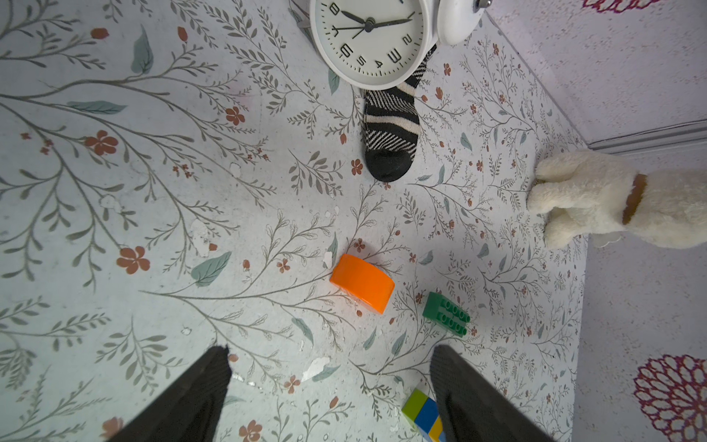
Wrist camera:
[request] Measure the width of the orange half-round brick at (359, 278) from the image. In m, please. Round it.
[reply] Around 0.03 metres
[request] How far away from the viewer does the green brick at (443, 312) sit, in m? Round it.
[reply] Around 0.31 metres
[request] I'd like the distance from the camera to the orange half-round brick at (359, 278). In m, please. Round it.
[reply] Around 0.23 metres
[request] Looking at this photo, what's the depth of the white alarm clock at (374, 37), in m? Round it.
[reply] Around 0.21 metres
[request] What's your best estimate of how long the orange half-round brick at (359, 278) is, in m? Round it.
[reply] Around 0.06 metres
